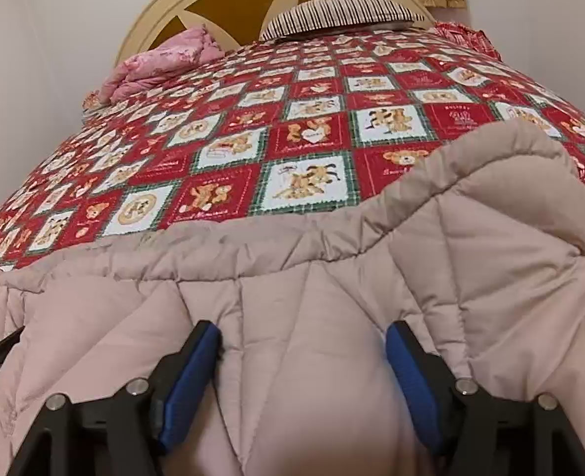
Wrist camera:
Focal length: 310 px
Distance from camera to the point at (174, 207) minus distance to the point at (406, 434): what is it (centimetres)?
21.8 cm
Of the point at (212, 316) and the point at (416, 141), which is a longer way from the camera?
The point at (416, 141)
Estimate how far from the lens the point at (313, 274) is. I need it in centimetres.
13.6 cm
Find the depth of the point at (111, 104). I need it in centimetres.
112.6 cm
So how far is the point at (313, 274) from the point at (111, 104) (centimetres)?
144.8 cm
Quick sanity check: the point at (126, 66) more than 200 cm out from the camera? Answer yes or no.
No
